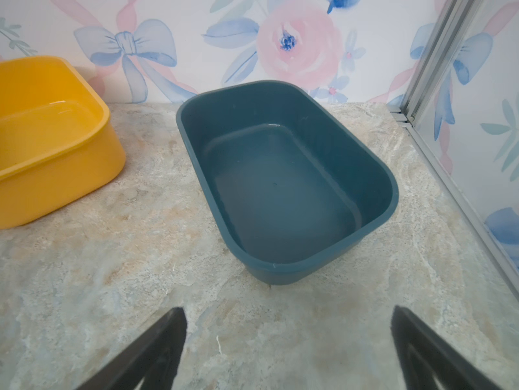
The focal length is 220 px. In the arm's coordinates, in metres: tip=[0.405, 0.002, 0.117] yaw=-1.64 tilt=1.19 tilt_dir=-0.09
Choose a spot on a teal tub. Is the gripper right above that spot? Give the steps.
Teal tub: at (283, 182)
Spot straight below the gripper: (281, 355)
Offset right in the picture ≈ 0.000 m
Offset up in the picture ≈ 0.168 m
Picture right, in the arm's axes = (cos(yaw), sin(yaw)) = (cos(-1.64), sin(-1.64)) = (-0.069, -0.998)
Picture up, in the arm's axes = (-sin(yaw), cos(yaw)) = (0.998, -0.069)
Move = offset right × picture right + offset up × picture up = 0.000 × (-0.069, -0.998) + 0.168 × (0.998, -0.069) = (0.168, -0.012) m
Goal = tip + move = (0.405, 0.002) + (0.168, -0.012) = (0.573, -0.010) m
Length of the move = √(0.168² + (-0.012)²) = 0.168 m
Lined up (within 0.02 m)? 0.168 ≥ 0.02, so no
